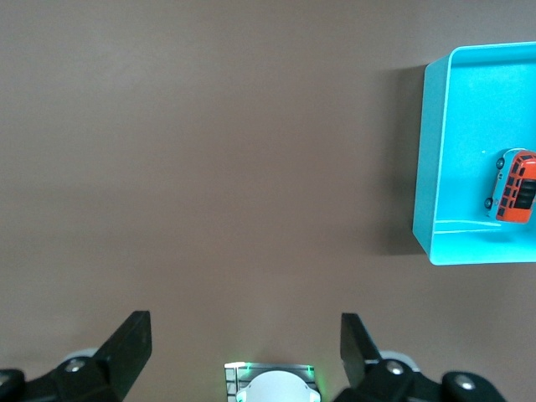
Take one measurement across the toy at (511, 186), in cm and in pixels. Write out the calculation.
Physical size ≈ 12.5 cm
Edge pixels: (504, 221), (521, 148)
Apparent size = √((521 − 504)² + (221 − 148)²) = 75 px
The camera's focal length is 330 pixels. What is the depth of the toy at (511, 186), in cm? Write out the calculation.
Distance = focal length × physical size / apparent size = 330 × 12.5 / 75 = 55.0 cm
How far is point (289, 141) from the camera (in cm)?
56.6
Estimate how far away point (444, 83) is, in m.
0.449
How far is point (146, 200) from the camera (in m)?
0.607
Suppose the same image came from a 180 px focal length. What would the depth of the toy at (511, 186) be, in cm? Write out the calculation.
Distance = focal length × physical size / apparent size = 180 × 12.5 / 75 = 30.0 cm
